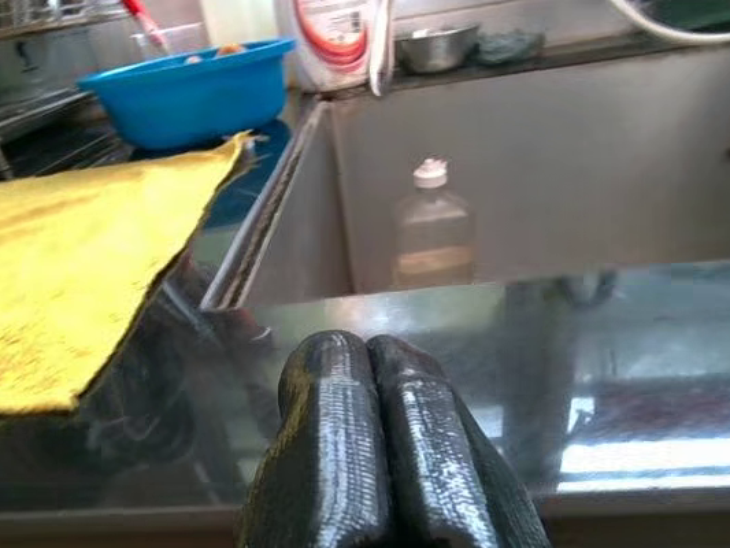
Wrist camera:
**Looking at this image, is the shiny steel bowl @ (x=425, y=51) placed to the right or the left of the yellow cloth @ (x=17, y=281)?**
right

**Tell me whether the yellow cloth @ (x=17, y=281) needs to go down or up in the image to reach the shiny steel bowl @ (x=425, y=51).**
up

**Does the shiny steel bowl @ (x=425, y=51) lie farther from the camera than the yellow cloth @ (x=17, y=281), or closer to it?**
farther

